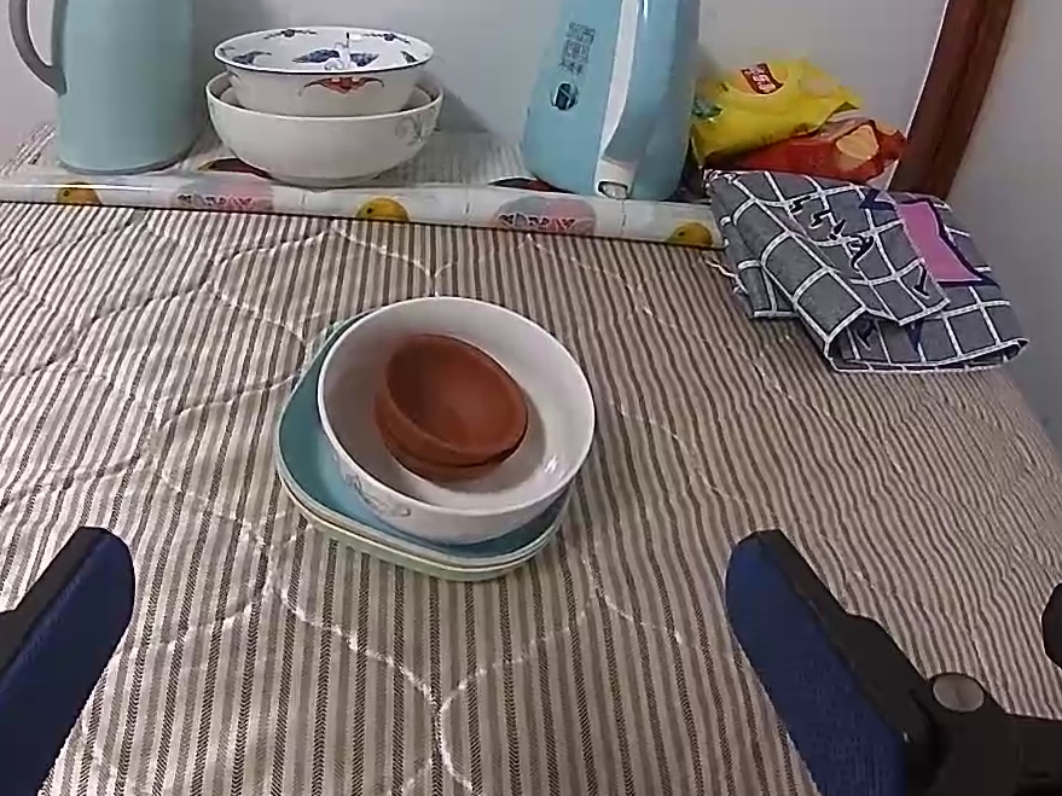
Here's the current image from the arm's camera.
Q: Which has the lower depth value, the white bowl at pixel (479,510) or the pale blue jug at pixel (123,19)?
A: the white bowl
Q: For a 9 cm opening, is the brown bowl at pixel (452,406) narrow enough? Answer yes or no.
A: yes
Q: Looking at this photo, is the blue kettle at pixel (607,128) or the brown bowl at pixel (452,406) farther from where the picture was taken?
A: the blue kettle
